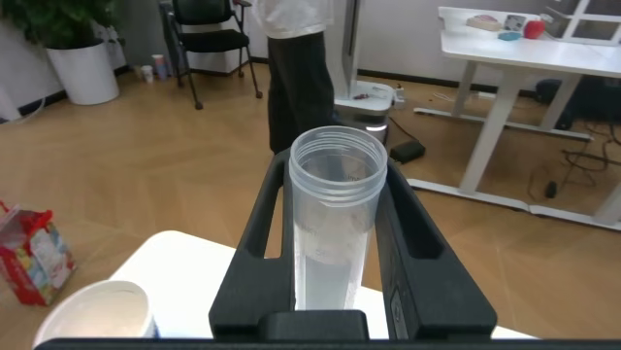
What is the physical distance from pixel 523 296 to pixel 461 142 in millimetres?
1137

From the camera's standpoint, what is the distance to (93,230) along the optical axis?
1371 millimetres

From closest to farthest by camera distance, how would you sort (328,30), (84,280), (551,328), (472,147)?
(551,328) < (84,280) < (328,30) < (472,147)

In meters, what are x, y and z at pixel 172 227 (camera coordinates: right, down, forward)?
(-0.593, 0.240, 1.392)

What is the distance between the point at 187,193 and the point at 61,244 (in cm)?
56.7

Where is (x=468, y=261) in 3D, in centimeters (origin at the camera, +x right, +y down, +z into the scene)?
(67.3, 35.9, 128.6)

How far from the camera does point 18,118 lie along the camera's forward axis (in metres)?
2.197

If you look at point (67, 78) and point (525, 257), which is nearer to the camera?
point (525, 257)

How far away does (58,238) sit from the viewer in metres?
1.095

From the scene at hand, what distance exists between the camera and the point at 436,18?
264.5cm

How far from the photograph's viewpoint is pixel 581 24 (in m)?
1.318

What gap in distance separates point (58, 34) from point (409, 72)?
2.785 m

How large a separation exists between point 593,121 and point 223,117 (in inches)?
109.07

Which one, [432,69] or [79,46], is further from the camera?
[432,69]

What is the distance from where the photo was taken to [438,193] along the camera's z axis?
5.319ft

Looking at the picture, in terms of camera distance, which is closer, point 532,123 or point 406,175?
point 406,175

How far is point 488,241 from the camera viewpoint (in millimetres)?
1368

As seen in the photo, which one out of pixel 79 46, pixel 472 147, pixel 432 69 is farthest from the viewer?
pixel 432 69

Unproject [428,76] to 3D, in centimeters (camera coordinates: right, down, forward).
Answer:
(116.6, -92.4, 295.6)

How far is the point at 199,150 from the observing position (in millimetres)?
1903

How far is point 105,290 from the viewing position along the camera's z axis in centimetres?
25.8

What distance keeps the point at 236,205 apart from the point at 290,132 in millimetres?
440

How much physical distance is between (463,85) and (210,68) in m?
2.172
